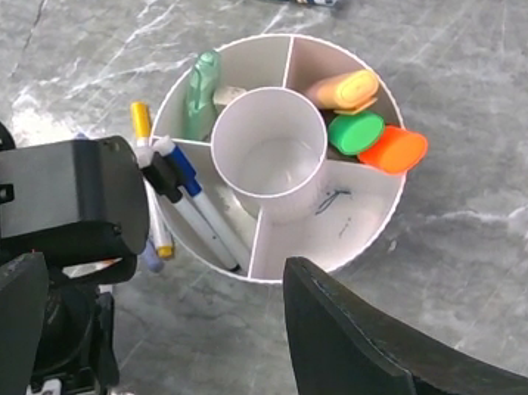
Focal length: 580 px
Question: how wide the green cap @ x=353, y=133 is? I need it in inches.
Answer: ~1 in

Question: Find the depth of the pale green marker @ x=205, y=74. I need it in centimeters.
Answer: ~35 cm

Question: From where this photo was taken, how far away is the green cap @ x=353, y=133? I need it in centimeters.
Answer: ~30 cm

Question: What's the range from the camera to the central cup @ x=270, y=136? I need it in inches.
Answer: ~15 in

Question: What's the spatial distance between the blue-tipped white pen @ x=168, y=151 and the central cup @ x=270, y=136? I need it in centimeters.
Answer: ~8 cm

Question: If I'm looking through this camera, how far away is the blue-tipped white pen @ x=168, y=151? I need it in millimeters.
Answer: ~346 mm

